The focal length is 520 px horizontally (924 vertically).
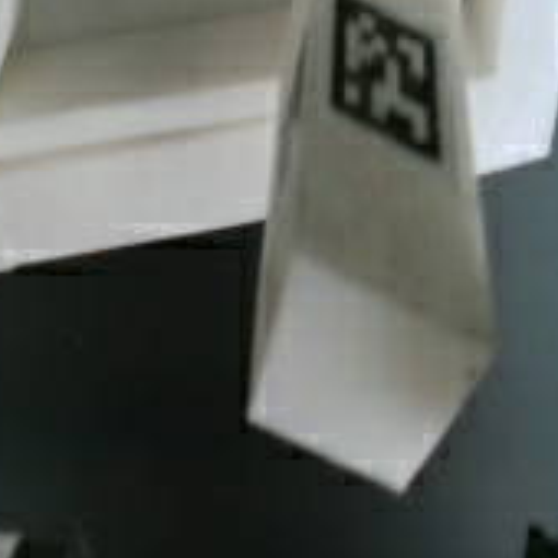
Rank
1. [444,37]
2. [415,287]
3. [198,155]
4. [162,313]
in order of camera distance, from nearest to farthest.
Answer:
1. [415,287]
2. [444,37]
3. [198,155]
4. [162,313]

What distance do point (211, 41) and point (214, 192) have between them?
0.084 ft

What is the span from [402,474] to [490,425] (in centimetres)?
18.4

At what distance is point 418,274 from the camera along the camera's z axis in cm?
7.8

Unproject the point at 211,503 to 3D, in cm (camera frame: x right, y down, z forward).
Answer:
(-3.6, 6.7, 27.3)

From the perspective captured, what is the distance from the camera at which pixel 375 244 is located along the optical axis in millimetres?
78

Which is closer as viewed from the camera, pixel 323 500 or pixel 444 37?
pixel 444 37

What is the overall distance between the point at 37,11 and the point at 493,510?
0.850 feet

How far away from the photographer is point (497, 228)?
0.687 ft

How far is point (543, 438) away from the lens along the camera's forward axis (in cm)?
26.4

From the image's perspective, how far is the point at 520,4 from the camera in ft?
0.459

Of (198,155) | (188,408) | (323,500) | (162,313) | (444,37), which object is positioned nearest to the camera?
(444,37)

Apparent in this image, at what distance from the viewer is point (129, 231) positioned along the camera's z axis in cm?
16.4

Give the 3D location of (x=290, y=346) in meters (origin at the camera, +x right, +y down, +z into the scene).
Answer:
(0.002, 0.006, 0.083)

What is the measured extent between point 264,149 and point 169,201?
3.1 cm

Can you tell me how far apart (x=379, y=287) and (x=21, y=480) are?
0.240 m

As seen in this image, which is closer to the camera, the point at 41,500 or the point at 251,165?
the point at 251,165

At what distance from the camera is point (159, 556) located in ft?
0.951

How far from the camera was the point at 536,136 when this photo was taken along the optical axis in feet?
0.516

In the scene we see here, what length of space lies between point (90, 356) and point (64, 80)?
3.60 inches

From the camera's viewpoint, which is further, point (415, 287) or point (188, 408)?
point (188, 408)

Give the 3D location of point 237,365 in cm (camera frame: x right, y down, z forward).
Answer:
(-1.9, 2.2, 23.4)

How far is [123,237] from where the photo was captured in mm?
165
